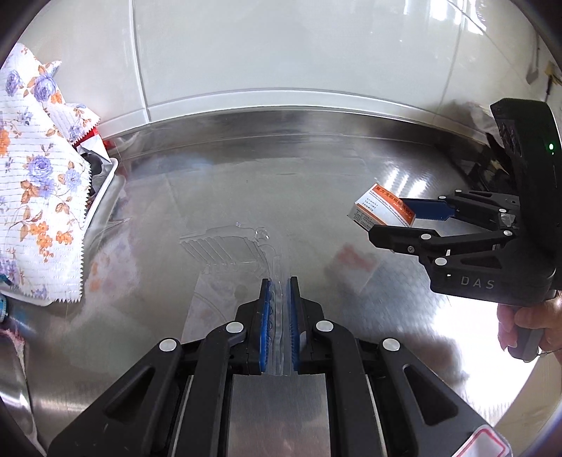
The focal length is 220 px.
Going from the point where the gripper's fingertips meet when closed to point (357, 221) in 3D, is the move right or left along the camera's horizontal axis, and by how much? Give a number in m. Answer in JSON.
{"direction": "right", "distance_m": 0.061}

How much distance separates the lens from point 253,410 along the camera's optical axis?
0.365 ft

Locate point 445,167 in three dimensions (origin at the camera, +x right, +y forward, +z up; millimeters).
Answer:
(343, 335, 129)

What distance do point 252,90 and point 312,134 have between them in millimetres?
128

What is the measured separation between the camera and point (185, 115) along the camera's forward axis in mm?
285

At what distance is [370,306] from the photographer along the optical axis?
0.17 meters

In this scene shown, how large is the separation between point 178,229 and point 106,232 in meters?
0.10

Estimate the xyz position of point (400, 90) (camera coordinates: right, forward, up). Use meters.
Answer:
(0.231, 0.300, 0.267)

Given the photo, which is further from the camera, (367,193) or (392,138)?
(392,138)

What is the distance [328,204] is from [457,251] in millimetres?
157

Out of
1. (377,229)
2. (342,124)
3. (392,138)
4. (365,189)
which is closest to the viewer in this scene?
(377,229)

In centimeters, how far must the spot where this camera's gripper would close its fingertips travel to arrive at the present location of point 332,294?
6.3

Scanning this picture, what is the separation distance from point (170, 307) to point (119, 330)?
0.06 m

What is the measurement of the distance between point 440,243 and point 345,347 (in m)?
0.09

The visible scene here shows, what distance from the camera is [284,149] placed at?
1.013ft

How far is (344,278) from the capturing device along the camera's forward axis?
18.1cm

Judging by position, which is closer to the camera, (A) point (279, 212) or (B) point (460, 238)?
(B) point (460, 238)

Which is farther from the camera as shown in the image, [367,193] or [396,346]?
[367,193]

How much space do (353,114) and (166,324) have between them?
1.333 ft

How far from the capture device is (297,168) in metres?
0.28

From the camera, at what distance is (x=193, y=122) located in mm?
294

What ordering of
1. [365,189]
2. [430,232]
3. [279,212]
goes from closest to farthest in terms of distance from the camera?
[430,232] < [279,212] < [365,189]

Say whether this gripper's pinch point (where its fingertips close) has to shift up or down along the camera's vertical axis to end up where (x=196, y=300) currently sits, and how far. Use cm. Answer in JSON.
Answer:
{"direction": "down", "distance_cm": 2.3}

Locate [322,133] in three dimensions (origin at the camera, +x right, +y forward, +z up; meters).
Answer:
(0.076, 0.350, 0.171)

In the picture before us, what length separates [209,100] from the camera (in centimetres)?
27.7

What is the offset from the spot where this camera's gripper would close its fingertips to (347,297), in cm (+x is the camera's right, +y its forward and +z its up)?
(5.8, 4.0, -2.2)

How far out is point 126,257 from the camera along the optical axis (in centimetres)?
18.0
